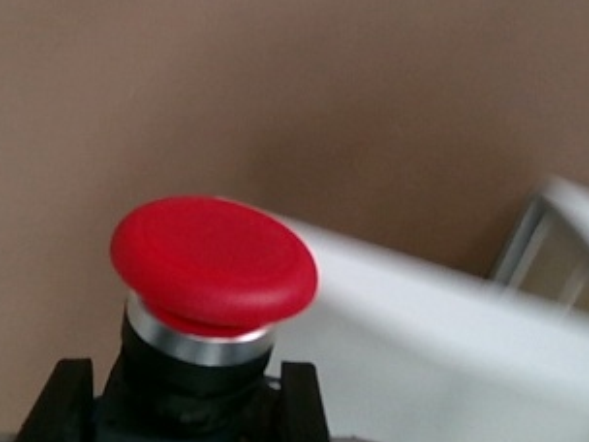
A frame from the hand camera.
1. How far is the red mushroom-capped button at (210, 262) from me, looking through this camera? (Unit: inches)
5.5
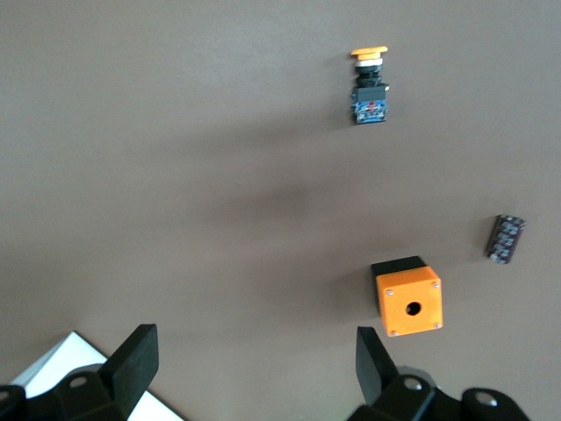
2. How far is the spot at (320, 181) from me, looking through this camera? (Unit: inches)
17.3
